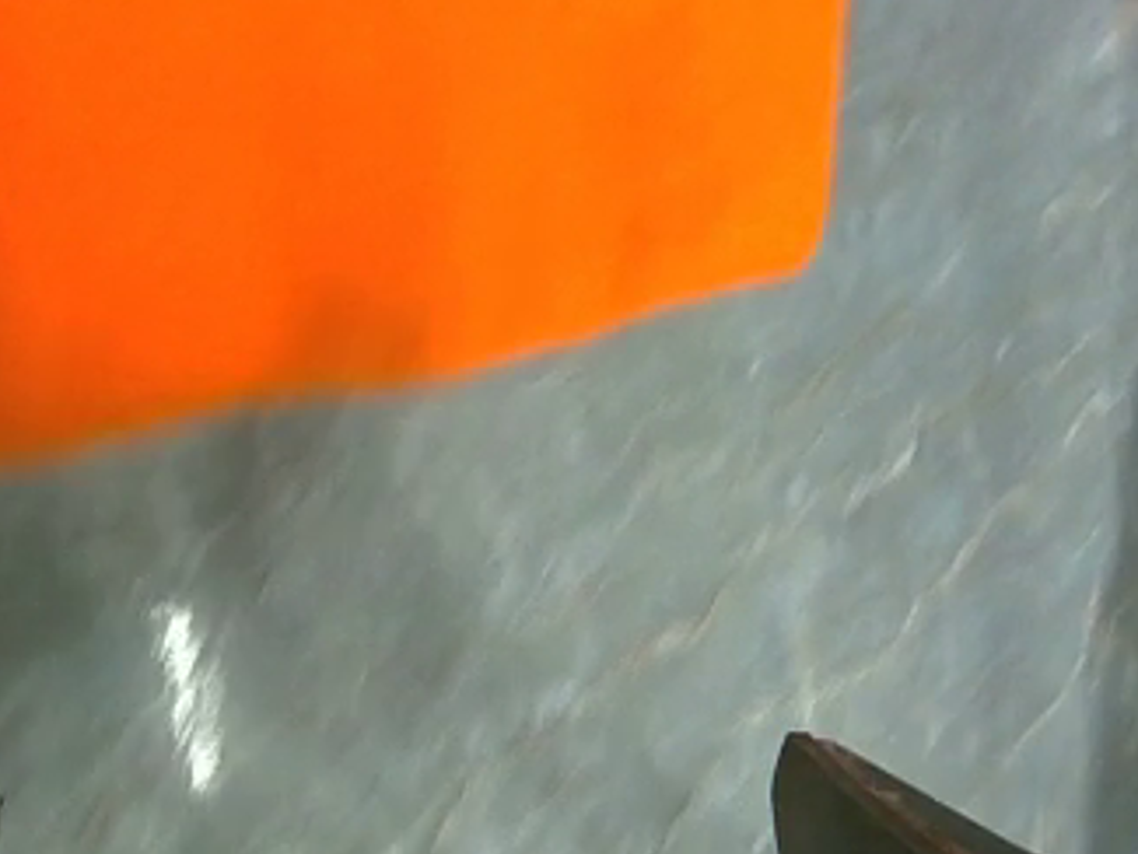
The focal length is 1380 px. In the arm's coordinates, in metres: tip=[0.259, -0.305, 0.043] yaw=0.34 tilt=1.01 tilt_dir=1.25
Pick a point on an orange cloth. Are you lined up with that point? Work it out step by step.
Orange cloth: at (113, 61)
Spot straight below the gripper: (186, 730)
Gap right in the image: about -0.026 m
Gap up in the image: about 0.073 m
Image right, in the arm's axes = (cos(yaw), sin(yaw)) = (cos(0.34), sin(0.34)) = (0.943, 0.333)
Image up, in the arm's axes = (-sin(yaw), cos(yaw)) = (-0.333, 0.943)
Move = gap right * image right + gap up * image up = -0.026 * (0.943, 0.333) + 0.073 * (-0.333, 0.943) = (-0.049, 0.060) m
Target = tip + move = (0.259, -0.305) + (-0.049, 0.060) = (0.210, -0.245) m
Distance to move = sqrt((-0.049)^2 + 0.060^2) = 0.077 m
Lined up (within 0.02 m)? 0.077 >= 0.02, so no
